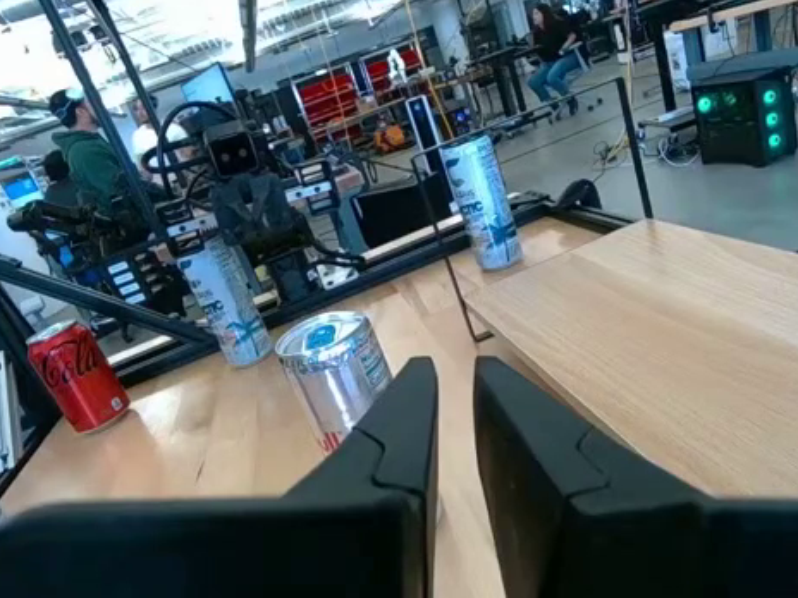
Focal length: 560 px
How wide is the silver-and-blue canned beverage at (472, 162), for grasping purposes in centimetres?
Approx. 5 centimeters
Looking at this picture, how long is the silver-and-blue canned beverage at (472, 162) in centimetres?
Approx. 15 centimeters
